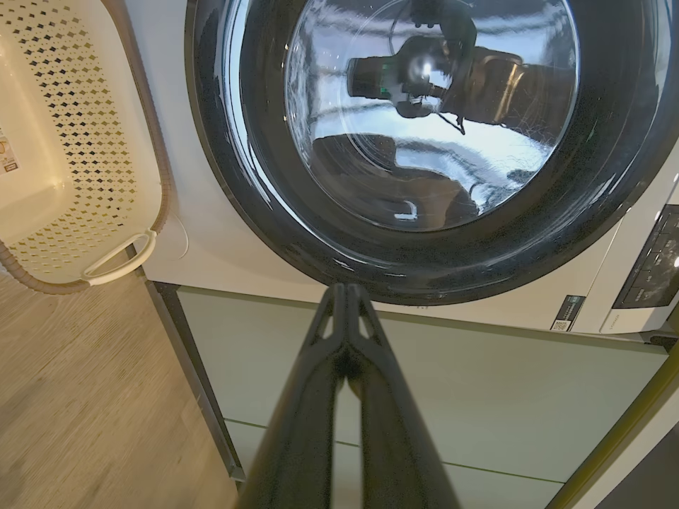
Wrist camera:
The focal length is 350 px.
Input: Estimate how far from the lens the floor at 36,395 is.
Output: 17.8in
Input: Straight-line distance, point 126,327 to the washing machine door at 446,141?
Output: 23.2in
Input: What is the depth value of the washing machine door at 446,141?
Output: 14.5in
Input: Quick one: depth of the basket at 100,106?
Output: 16.3in
